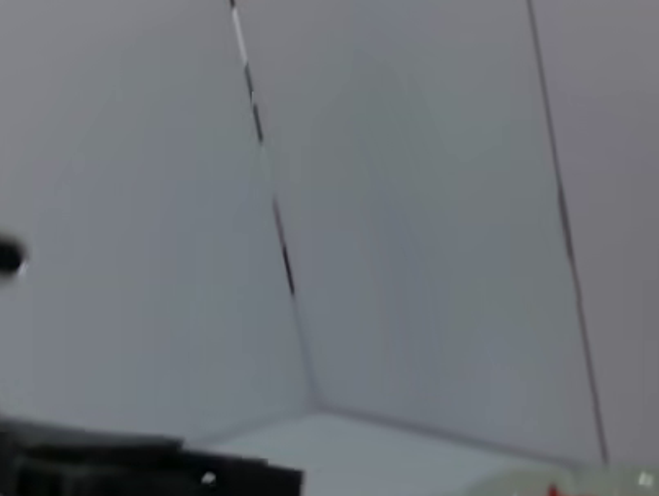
Q1. which one is more distant point (0, 123) or point (530, 205)
A1. point (0, 123)

Q2. What distance is point (131, 102) from the camera at? No need to be exact.
A2. Around 954 mm.

Q3. Judge whether point (582, 10) lies more than 500 mm away from the camera. (yes/no)
A3. yes

Q4. Estimate how far from the lens point (566, 292) is. No need to be exact.
A4. Around 712 mm.

